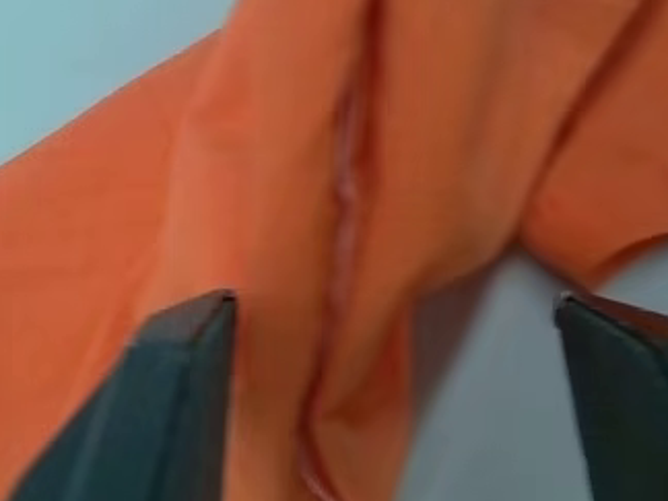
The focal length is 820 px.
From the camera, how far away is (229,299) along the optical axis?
0.328 feet

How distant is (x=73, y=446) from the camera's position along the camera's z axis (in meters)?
0.07

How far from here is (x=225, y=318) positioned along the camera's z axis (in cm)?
9.6

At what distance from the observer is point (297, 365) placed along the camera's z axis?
0.11 m

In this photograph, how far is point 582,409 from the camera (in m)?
0.10

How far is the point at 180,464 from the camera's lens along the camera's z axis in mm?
70

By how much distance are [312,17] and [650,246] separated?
12.1cm

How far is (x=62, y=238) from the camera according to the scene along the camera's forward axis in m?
0.23

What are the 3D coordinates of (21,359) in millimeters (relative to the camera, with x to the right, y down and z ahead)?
(-83, 29, 216)

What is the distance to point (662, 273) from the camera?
0.643ft

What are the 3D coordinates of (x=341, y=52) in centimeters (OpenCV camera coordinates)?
(0.1, -2.8, 11.4)

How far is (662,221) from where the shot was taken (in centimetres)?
19.3

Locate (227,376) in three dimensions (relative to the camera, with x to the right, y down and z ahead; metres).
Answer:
(-0.013, 0.015, 0.098)
